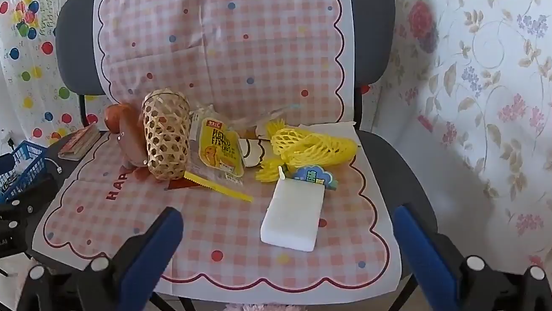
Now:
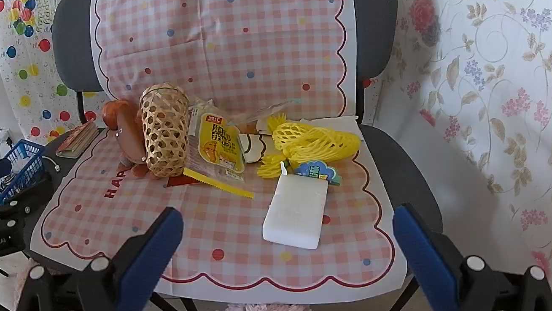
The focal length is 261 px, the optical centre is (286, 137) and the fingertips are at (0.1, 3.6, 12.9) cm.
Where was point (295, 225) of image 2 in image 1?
[292, 228]
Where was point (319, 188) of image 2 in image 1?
[315, 192]
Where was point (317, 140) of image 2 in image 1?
[314, 145]
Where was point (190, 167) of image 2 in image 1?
[191, 171]
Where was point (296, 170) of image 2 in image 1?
[293, 175]
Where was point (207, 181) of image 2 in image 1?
[207, 185]
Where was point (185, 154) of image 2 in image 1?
[186, 158]
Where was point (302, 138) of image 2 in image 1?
[299, 144]
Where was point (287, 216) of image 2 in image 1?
[284, 219]
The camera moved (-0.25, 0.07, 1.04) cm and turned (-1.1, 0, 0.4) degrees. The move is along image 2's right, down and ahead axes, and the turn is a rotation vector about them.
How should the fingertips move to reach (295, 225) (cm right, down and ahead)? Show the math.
Match in image 1: (292, 228)
Lens distortion: small
With the camera's turn undone = (292, 228) rotated by (1.1, 0, -0.4) degrees = (293, 222)
Shift in y = 222 - 225 = -3 px, too small to triangulate
Depth by eye ~ 30.0 cm
Right of the camera ~ 1.0 cm
Down from the camera ~ 10.5 cm
From the fingertips = (right, down, depth) - fingertips = (1.0, 10.5, 30.0) - (0.1, 3.6, 12.9) = (0.9, 6.9, 17.1) cm
Between the fingers? no
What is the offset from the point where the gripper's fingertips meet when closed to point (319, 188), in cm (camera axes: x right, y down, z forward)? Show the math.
Match in image 1: (315, 192)
Lens distortion: small
With the camera's turn undone = (315, 192) rotated by (1.1, 0, -0.4) degrees = (315, 187)
Shift in x = 315 - 319 = -4 px, too small to triangulate
Depth by eye ~ 34.8 cm
Right of the camera = (x - centre x) * depth / focal length = (319 - 286) * 34.8 / 261 = 4.4 cm
Down from the camera = (y - centre y) * depth / focal length = (188 - 137) * 34.8 / 261 = 6.8 cm
From the fingertips = (right, down, depth) - fingertips = (4.4, 6.8, 34.8) - (0.1, 3.6, 12.9) = (4.3, 3.2, 21.9) cm
Between the fingers? no
